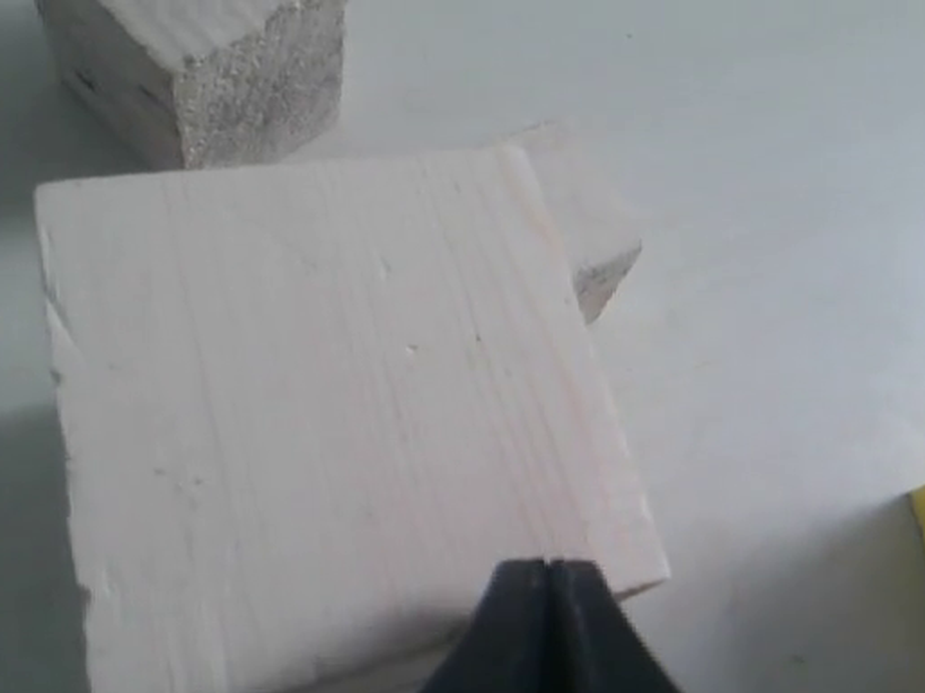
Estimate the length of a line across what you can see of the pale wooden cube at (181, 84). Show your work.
Real span ≈ 6.5 cm
Edge pixels: (67, 84), (340, 84)
Apparent span = 340 − 67 = 273 px
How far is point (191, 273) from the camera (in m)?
0.131
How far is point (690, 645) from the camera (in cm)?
21.3
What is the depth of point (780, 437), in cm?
24.3
